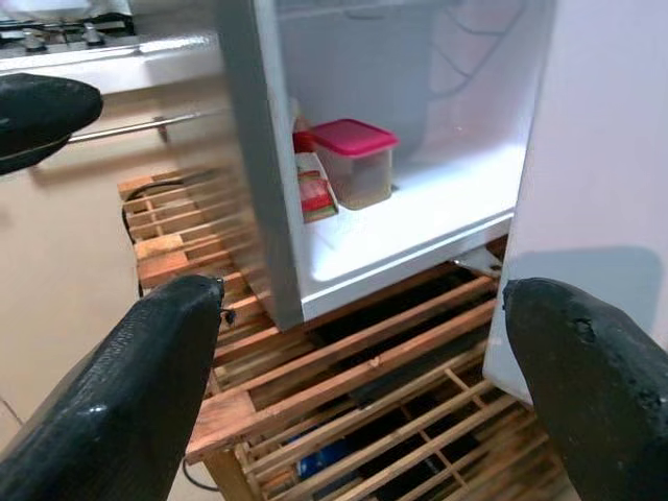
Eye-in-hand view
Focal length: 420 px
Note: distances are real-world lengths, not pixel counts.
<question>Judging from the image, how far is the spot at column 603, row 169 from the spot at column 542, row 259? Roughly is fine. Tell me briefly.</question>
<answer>55 mm or so.</answer>
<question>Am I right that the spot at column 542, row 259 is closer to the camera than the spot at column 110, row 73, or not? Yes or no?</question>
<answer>yes</answer>
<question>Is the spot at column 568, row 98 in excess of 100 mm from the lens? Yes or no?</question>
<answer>yes</answer>
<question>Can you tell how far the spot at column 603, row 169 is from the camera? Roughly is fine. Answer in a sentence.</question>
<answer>It's roughly 188 mm from the lens.</answer>
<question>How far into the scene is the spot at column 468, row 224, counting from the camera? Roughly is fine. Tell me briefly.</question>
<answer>Roughly 421 mm.</answer>
